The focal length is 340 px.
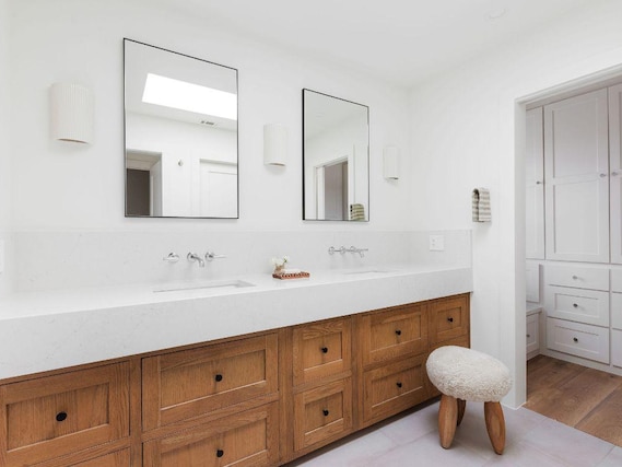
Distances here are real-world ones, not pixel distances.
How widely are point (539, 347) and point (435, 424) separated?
1697mm

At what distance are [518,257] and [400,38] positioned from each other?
158 cm

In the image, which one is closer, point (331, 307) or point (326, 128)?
point (331, 307)

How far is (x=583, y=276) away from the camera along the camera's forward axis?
285cm

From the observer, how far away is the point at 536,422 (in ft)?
6.68

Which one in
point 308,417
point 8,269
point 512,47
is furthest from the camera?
point 512,47

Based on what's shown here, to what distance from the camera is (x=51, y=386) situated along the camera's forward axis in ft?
3.50

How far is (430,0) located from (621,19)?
94cm

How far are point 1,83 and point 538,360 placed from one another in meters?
3.98

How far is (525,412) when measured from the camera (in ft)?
7.05

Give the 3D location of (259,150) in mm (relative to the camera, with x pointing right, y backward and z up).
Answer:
(-324, -2114, 520)

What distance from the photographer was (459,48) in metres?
2.30

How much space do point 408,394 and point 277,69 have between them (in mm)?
2183

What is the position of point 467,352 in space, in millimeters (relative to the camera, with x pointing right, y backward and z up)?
(856, -1901, -655)

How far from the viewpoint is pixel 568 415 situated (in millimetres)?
2108

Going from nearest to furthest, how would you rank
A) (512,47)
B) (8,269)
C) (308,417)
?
1. (8,269)
2. (308,417)
3. (512,47)

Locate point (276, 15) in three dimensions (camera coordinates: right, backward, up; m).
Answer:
(-0.20, -1.90, 1.22)

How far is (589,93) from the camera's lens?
9.34 feet

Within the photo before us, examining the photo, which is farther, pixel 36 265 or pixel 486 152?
pixel 486 152

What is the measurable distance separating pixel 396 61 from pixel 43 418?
2.73 m

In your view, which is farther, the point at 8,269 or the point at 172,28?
the point at 172,28

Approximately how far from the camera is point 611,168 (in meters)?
2.73

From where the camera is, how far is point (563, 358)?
117 inches
